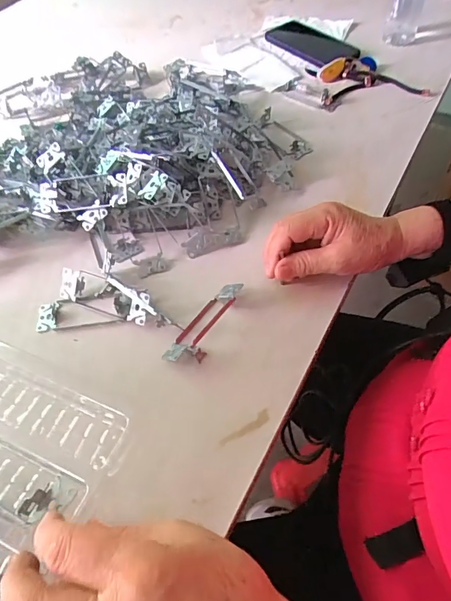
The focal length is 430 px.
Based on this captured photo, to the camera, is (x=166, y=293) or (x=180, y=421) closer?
(x=180, y=421)

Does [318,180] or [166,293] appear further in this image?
[318,180]

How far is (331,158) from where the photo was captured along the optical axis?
564 mm

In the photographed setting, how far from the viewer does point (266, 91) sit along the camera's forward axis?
0.657m

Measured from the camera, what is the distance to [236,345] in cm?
42.1

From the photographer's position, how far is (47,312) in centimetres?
44.9

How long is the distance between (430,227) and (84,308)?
1.180 feet

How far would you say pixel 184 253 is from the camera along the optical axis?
0.482 meters

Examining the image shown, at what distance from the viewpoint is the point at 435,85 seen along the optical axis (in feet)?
2.081

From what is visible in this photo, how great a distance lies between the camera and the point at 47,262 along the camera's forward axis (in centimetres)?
49.4

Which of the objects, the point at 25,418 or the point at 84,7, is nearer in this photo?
the point at 25,418

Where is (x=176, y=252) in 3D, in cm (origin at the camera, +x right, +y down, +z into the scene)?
(-5.5, -5.5, 48.4)

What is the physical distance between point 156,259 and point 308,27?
0.563 metres

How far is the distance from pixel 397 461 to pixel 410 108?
48.2 centimetres

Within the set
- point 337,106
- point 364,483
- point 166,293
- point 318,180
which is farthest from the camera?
point 337,106

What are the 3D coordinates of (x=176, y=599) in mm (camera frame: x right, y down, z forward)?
(-24, 144, 205)

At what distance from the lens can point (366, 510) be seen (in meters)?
0.390

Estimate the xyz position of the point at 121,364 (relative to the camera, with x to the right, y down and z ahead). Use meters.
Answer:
(-0.101, 0.063, 0.416)

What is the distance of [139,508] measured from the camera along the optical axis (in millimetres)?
339

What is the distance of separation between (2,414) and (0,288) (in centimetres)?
18.0

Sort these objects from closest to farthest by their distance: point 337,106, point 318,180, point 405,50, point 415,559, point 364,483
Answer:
point 415,559 < point 364,483 < point 318,180 < point 337,106 < point 405,50

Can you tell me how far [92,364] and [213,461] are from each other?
0.152m

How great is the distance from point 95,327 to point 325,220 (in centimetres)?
25.4
